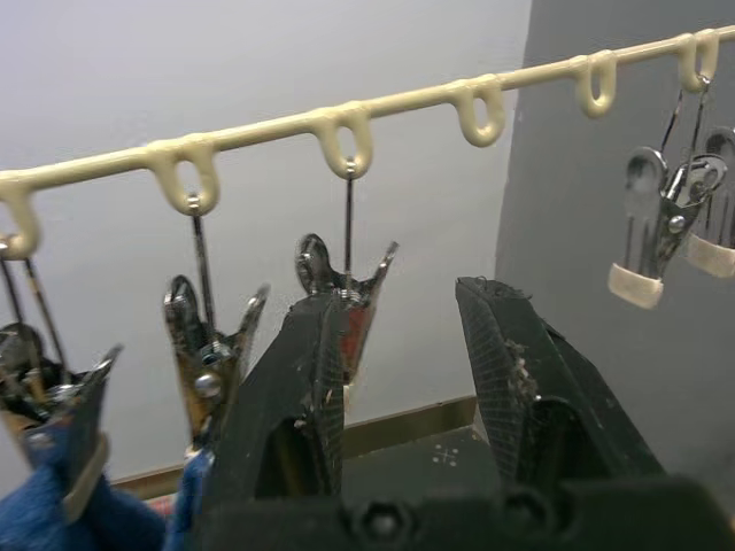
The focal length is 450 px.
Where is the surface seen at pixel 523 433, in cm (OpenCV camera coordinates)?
(2.2, 2.4, 6.7)

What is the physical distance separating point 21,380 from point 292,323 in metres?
0.146

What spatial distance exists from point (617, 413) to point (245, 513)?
53 mm

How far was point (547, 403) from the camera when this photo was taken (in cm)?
6.5

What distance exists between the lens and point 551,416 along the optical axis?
6.6 centimetres

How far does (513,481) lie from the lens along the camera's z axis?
6.9cm

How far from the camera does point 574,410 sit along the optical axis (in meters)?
0.064

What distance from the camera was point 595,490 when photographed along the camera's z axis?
0.177 ft

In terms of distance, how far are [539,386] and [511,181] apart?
88.3 centimetres

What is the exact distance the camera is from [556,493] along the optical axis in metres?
0.054

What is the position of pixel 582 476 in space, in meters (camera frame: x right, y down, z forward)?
(0.029, 0.029, 0.063)

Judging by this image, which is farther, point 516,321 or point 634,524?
point 516,321

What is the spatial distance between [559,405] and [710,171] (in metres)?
0.175

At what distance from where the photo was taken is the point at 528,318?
80 millimetres

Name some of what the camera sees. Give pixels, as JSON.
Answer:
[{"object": "bare metal clip", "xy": [346, 281]}]

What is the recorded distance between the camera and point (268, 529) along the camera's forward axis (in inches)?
2.06
